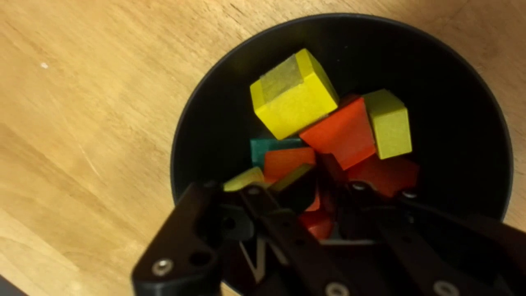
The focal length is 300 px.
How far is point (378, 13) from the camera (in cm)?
18.9
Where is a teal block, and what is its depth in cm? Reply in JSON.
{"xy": [261, 145], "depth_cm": 18.9}
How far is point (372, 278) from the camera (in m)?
0.082
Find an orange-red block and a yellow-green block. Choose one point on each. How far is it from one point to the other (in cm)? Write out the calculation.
Orange-red block: at (338, 136), depth ≈ 17.3 cm
Yellow-green block: at (294, 97), depth ≈ 15.9 cm
Offset in the image plane ≈ 3.3 cm
Depth offset = 17.3 − 15.9 = 1.4 cm
Total distance = √(offset in the image plane² + depth offset²) = √(3.3² + 1.4²) = 3.6 cm
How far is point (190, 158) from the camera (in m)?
0.176
